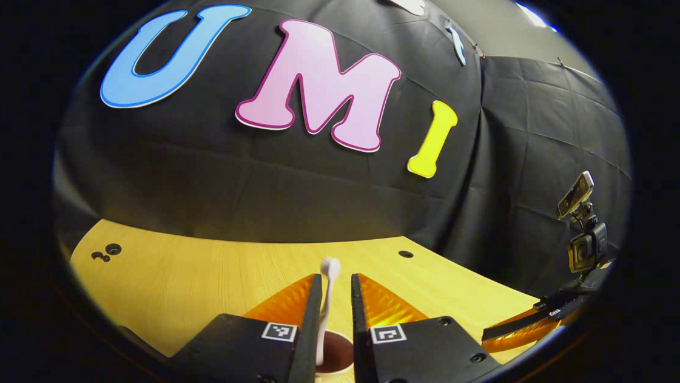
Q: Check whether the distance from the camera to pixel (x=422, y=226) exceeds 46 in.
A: No.
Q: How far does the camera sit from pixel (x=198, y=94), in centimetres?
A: 22.8
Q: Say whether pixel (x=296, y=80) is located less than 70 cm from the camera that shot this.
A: Yes.
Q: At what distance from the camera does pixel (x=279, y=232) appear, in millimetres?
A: 436
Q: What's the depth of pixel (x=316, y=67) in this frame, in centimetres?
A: 31.5
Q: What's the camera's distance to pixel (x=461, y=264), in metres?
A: 0.782
